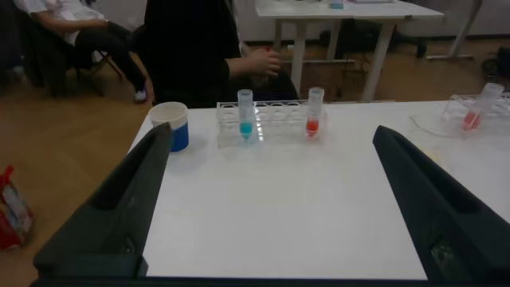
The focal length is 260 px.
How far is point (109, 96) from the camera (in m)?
2.269
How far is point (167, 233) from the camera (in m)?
0.403
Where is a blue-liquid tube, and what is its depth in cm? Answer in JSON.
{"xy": [245, 94], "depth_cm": 51.5}
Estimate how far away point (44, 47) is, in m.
1.956
